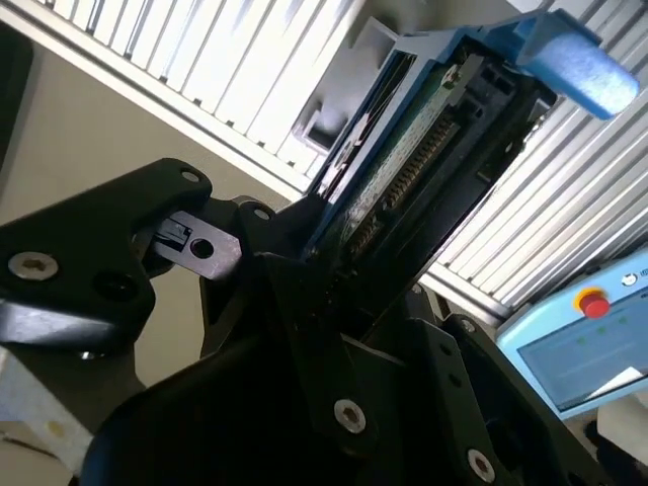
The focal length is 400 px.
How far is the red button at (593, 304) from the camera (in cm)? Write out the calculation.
Physical span ≈ 3.1 cm
Endpoints: (585, 296), (604, 315)
Span in the image = √((604 − 585)² + (315 − 296)²) = 27 px
Distance from the camera = focal length × physical span / span in the image = 400 × 3.1 / 27 = 45.9 cm
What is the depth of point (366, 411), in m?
0.066
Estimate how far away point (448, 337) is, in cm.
9.8
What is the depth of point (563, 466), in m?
0.079
